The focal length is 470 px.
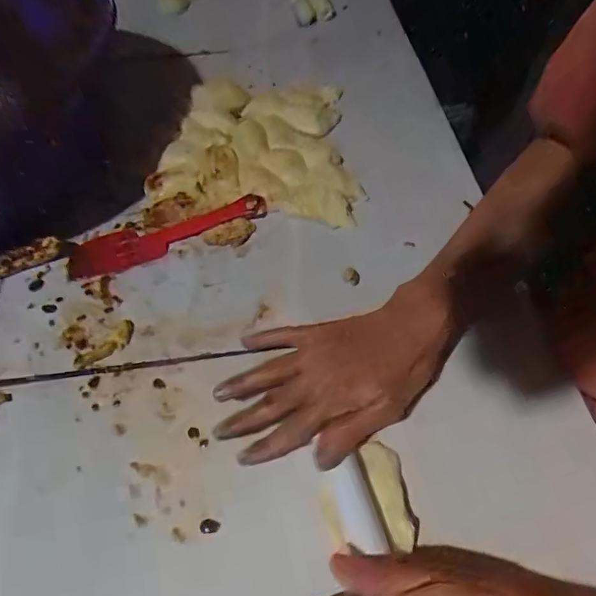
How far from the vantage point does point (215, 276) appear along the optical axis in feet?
1.500

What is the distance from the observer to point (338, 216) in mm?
489

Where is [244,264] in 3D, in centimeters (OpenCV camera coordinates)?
(-5.3, -3.4, 46.5)

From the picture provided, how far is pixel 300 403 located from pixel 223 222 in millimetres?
228

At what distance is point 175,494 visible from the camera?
0.348 meters

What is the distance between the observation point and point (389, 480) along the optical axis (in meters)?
0.338

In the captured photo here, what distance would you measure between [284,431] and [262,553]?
0.160m

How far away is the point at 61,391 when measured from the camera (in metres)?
0.401

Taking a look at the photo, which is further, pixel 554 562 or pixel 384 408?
pixel 554 562

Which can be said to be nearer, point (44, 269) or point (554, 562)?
point (44, 269)

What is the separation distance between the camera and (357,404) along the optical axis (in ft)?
1.062

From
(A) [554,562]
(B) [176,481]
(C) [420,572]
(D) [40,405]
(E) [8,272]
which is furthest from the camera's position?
(A) [554,562]

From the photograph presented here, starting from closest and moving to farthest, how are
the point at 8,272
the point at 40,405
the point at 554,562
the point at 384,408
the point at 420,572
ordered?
the point at 420,572 → the point at 384,408 → the point at 40,405 → the point at 8,272 → the point at 554,562

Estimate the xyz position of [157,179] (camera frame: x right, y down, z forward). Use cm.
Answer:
(-15.3, -12.9, 51.0)

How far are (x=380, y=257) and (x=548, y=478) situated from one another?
458 millimetres

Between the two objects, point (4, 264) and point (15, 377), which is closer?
point (15, 377)

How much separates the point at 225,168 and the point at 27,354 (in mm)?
265

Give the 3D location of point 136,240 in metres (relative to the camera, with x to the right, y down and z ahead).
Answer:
(-0.168, -0.060, 0.486)

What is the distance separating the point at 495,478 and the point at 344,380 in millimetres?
486

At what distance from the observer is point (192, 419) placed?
37.7cm

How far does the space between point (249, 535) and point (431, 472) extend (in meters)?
0.376

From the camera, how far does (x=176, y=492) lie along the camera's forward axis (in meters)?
0.349

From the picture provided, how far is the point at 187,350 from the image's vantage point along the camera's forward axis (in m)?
0.414
